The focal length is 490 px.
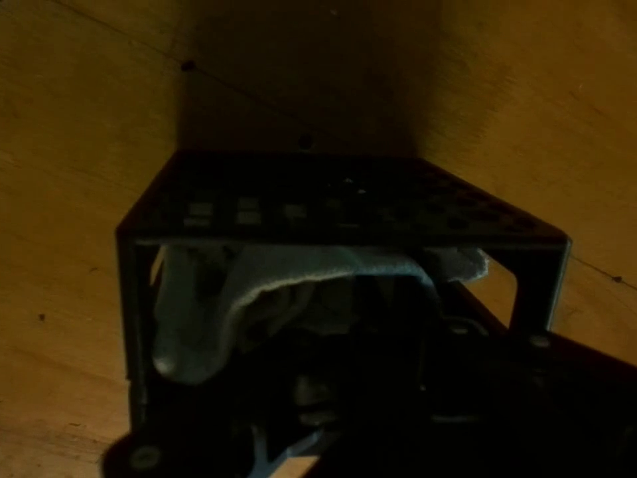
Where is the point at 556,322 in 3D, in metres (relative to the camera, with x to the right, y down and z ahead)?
(0.157, 0.055, 0.328)

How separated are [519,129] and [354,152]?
9.4 cm

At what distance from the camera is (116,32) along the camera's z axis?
231mm

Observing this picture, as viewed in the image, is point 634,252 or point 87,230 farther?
point 634,252

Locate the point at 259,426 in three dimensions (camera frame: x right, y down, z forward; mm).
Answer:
(-12, 38, 99)

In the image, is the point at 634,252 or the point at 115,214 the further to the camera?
the point at 634,252

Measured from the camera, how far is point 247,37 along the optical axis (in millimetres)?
240

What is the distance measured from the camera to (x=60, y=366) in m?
0.29

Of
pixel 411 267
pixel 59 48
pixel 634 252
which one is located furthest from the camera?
pixel 634 252

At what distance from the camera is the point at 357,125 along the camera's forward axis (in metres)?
0.26

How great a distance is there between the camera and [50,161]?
0.810 feet

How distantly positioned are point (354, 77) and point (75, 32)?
138 mm

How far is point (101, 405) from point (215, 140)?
18.2 cm

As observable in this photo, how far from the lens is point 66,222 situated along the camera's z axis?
0.848 feet

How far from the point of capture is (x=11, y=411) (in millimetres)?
291

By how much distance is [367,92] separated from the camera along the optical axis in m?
0.26

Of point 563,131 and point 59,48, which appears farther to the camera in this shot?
point 563,131

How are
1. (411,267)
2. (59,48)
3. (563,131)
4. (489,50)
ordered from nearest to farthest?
(411,267), (59,48), (489,50), (563,131)

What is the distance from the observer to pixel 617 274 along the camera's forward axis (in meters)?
0.32

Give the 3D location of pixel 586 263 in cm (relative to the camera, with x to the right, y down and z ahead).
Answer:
(17.0, 1.5, 31.5)

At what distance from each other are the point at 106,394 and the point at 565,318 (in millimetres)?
299

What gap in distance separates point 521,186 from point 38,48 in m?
0.27

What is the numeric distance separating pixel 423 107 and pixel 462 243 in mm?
142
